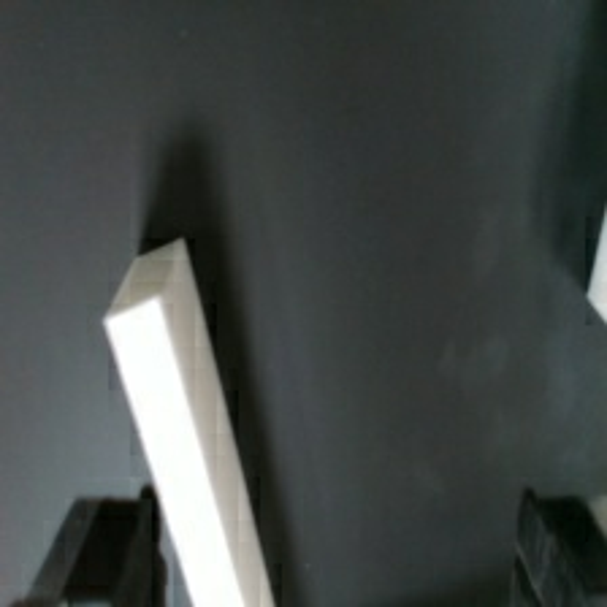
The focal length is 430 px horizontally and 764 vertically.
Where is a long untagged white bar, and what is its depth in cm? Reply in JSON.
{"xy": [155, 331], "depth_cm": 14.7}
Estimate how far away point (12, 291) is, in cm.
17.6
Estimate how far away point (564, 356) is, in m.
0.182
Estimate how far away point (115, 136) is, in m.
0.160
